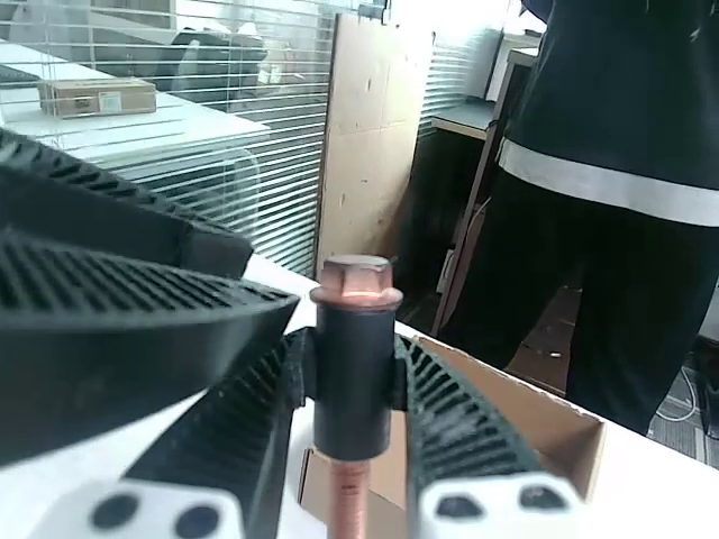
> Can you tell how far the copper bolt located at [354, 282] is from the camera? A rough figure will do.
12 centimetres
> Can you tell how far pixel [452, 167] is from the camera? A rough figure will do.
172 centimetres
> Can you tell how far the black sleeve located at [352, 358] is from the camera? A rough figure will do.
12 centimetres
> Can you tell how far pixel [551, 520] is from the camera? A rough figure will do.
7 centimetres
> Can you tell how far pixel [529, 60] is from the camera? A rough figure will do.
96 centimetres
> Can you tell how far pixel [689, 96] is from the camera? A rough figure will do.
65 centimetres
